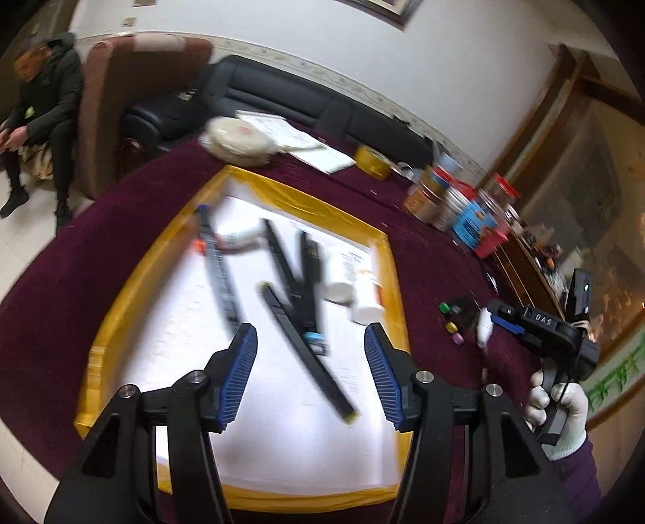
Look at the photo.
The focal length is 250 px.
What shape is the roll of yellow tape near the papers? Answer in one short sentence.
It is round, like a ring.

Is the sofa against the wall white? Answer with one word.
No

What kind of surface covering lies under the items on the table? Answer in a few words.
A dark purple cloth

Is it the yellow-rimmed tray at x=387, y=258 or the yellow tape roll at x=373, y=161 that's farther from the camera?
the yellow tape roll

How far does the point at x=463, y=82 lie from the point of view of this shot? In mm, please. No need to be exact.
approx. 1168 millimeters

